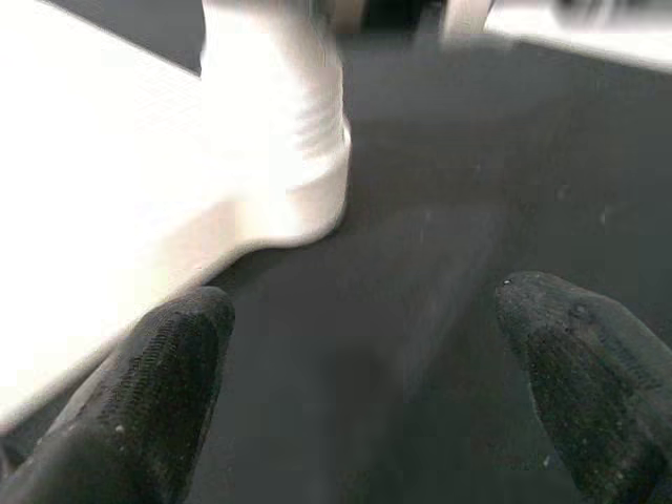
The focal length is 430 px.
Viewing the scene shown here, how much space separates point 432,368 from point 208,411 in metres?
0.097

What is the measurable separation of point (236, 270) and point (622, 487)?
0.154 meters

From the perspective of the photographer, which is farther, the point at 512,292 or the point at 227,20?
the point at 227,20

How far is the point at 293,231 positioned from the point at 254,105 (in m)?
0.057

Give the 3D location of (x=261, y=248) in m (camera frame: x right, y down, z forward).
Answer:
(-0.035, -0.001, 0.196)

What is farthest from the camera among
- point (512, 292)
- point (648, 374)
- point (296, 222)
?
point (296, 222)

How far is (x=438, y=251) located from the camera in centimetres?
19.9

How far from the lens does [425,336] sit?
0.168 meters

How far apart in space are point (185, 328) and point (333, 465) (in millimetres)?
82

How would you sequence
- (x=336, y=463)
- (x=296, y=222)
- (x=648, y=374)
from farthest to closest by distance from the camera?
(x=296, y=222) > (x=336, y=463) > (x=648, y=374)

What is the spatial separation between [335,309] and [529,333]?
0.101m

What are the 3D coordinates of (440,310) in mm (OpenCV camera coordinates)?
(42, 25, 177)

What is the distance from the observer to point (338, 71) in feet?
0.539

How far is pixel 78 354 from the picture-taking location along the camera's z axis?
150 millimetres

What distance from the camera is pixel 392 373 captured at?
15.6 cm

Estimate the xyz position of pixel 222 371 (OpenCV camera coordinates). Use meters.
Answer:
(-0.025, 0.026, 0.092)

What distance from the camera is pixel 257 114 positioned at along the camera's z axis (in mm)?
159

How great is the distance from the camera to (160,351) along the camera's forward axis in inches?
2.75

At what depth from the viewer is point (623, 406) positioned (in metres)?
0.064

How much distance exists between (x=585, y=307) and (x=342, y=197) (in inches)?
5.41

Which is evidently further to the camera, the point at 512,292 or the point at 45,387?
the point at 45,387

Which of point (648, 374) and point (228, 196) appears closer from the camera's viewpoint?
point (648, 374)

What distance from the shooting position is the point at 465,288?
0.608ft
